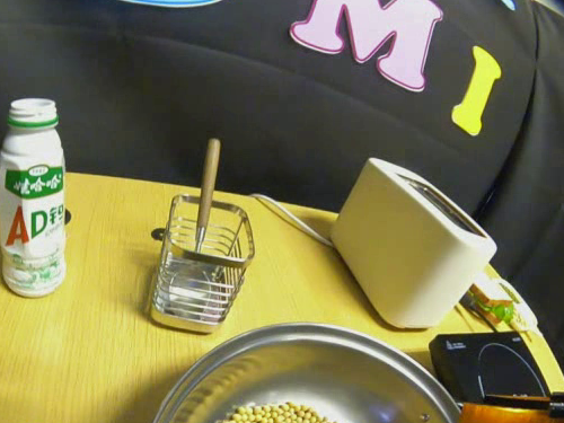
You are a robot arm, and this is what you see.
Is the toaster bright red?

No, it's white.

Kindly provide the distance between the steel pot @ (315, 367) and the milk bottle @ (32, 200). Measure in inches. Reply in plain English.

The real-world distance between the steel pot @ (315, 367) and the milk bottle @ (32, 200) is approximately 10.9 inches.

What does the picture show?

A wooden table holds a white and green bottle, a wire basket with a wooden-handled utensil, a white toaster, a sandwich, a black appliance and a metal pan of beige beans.

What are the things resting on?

They are on a light wooden table in front of a black cloth backdrop.

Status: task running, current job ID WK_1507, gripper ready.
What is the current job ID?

WK_1507

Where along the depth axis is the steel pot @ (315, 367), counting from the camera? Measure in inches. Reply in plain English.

The estimated depth of the steel pot @ (315, 367) from the camera is 11.1 inches.

